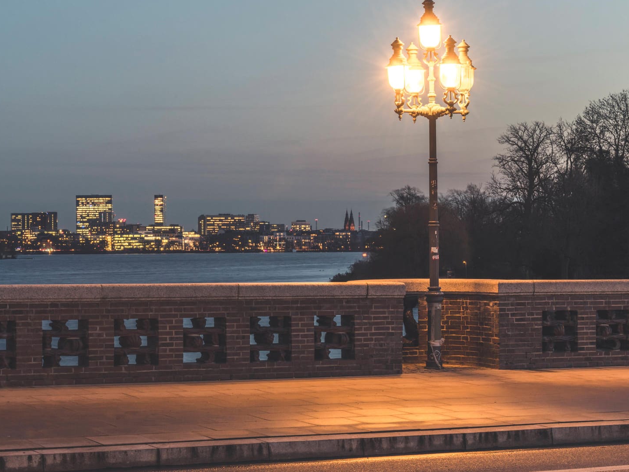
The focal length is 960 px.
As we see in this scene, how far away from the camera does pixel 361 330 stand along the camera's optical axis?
43.3 feet

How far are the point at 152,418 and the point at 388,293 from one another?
4.75m

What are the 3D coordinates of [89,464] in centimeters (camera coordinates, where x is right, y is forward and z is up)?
(-185, 784, -188)

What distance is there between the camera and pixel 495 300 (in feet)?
45.8

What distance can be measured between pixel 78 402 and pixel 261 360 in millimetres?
3050

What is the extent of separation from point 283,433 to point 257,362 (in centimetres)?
399

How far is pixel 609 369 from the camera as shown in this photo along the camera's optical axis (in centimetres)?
1425

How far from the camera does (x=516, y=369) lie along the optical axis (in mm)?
13934

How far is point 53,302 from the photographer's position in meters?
11.8

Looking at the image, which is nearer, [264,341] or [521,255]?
[264,341]

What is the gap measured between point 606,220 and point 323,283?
4459 centimetres

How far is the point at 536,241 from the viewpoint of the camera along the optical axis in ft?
210

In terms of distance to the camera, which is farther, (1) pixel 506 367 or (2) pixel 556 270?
(2) pixel 556 270

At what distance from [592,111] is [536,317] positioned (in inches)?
2052

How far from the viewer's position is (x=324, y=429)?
29.5 feet

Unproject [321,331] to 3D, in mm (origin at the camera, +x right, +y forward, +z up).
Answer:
(92, 13069, -1306)

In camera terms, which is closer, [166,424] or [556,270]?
[166,424]

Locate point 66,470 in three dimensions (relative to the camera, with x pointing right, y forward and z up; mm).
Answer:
(-2011, 7739, -1905)

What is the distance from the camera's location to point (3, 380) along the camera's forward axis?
11576mm

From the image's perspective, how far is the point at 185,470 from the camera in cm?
789

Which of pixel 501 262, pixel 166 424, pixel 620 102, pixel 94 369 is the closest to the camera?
pixel 166 424

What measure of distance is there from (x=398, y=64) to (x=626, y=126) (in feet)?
163

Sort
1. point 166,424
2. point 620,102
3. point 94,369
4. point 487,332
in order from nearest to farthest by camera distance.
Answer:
1. point 166,424
2. point 94,369
3. point 487,332
4. point 620,102
